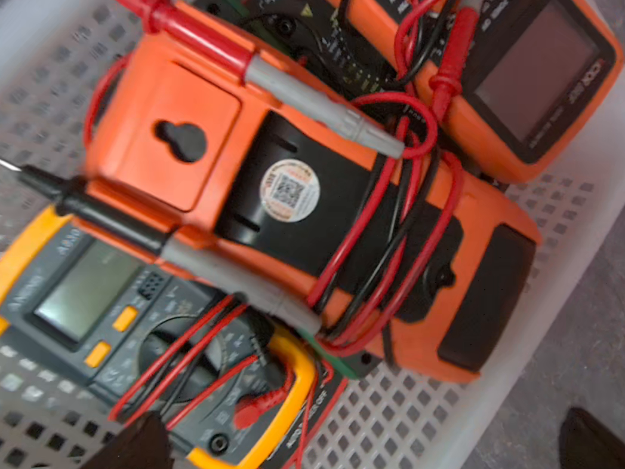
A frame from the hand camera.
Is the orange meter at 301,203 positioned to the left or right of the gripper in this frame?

left

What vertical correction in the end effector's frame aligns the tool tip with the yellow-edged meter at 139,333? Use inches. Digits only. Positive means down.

1.5

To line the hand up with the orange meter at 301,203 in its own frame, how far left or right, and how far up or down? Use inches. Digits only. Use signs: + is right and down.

-0.8, -1.0

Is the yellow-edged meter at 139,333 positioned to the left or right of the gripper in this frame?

left

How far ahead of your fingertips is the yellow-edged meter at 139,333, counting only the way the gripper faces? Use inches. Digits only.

2.8

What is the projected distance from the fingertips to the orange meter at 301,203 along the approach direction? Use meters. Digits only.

0.062

